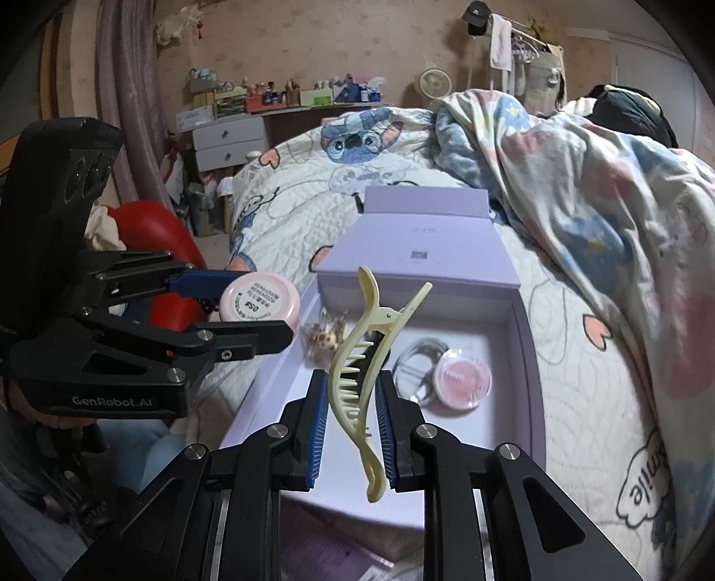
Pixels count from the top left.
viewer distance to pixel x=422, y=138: 26.6in
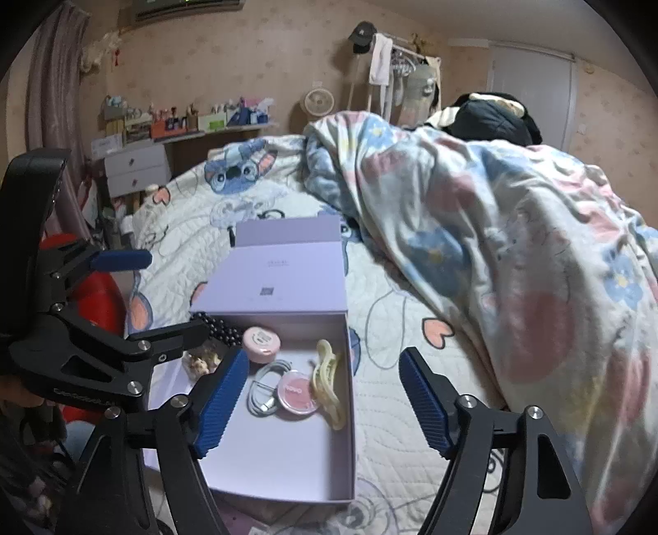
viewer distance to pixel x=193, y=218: 22.4in
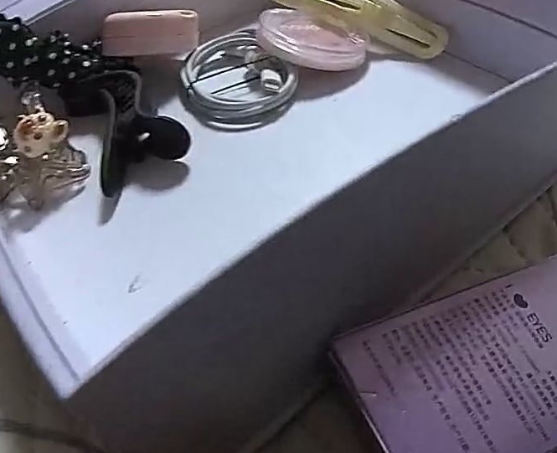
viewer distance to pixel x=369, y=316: 5.0in
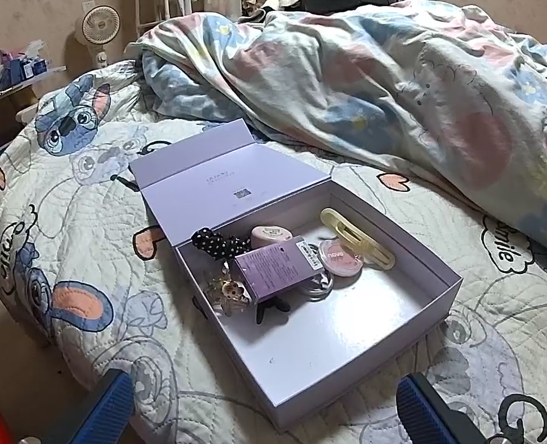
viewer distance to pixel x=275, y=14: 29.5in
